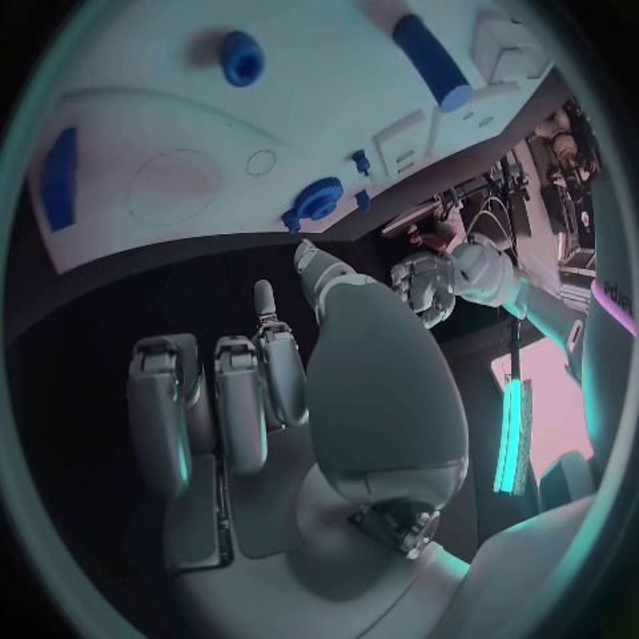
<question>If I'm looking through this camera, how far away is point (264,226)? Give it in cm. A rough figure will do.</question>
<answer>21</answer>
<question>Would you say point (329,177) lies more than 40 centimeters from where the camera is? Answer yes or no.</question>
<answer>no</answer>
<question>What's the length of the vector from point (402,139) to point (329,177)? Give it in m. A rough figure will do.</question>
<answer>0.08</answer>
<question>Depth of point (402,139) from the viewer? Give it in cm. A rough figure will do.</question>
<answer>13</answer>
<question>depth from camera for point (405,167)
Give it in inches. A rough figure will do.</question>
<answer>7</answer>
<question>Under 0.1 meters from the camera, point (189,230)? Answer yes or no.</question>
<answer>no</answer>
